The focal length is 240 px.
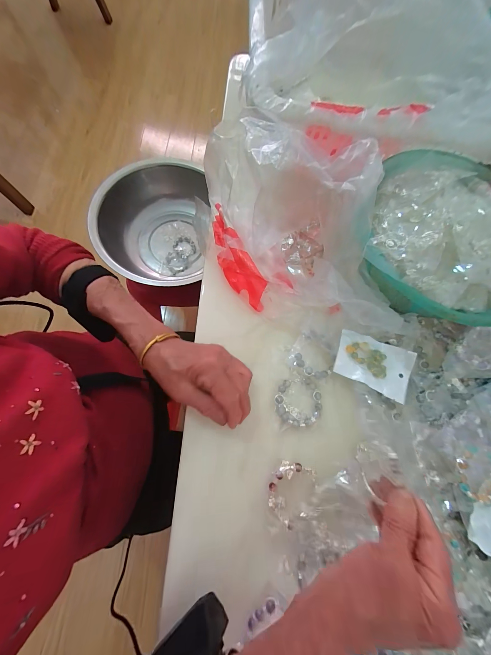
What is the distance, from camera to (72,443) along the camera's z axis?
0.228 metres

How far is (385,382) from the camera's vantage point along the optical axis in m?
0.296

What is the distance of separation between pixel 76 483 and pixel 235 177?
0.347m

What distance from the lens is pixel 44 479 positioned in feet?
0.644

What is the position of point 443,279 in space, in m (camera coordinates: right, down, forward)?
(0.210, -0.051, 0.250)

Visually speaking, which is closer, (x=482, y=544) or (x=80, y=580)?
(x=482, y=544)

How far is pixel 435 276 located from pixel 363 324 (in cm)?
9.4

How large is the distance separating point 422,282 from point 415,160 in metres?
0.179

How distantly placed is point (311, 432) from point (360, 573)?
0.432 ft

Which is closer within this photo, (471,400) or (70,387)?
(70,387)

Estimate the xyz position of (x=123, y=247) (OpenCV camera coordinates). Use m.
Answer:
(-0.328, -0.216, 0.632)

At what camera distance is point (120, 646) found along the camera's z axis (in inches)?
27.21

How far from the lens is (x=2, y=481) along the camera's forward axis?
0.561ft

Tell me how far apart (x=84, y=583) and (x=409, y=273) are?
131.0 centimetres

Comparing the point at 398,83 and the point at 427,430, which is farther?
the point at 398,83

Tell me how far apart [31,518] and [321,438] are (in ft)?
0.919

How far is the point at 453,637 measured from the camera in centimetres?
14.6

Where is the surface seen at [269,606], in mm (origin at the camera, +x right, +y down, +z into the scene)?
(24, 279, 236)

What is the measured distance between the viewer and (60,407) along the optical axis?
226mm

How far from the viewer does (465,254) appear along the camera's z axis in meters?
0.238

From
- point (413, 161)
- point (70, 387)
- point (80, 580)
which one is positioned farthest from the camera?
point (80, 580)

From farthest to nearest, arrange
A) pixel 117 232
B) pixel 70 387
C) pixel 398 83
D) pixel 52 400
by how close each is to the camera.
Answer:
pixel 117 232 → pixel 398 83 → pixel 70 387 → pixel 52 400

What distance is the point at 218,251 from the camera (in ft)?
1.102
